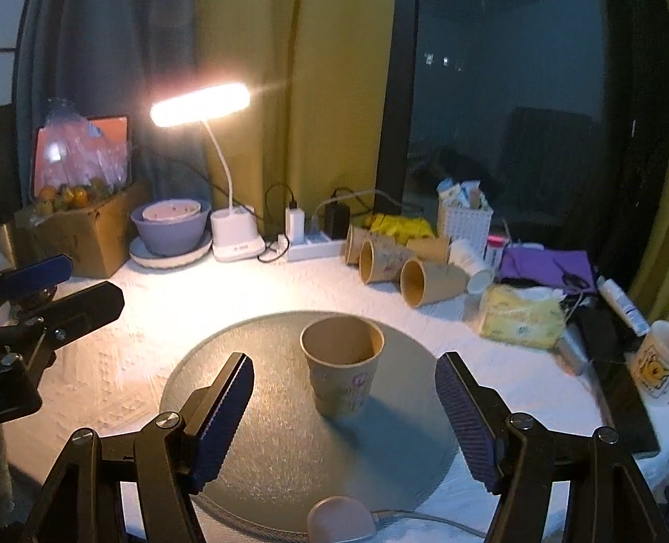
**Where in the image do you see the lit desk lamp, and how far from the camera (in cm)? Write "not visible" for anything that's not in the picture.**
(200, 105), 39 centimeters

**Locate a cluttered tabletop and estimate the distance from the camera (cm). Write "not visible" for anything that's not in the picture.**
(193, 304), 45 centimeters

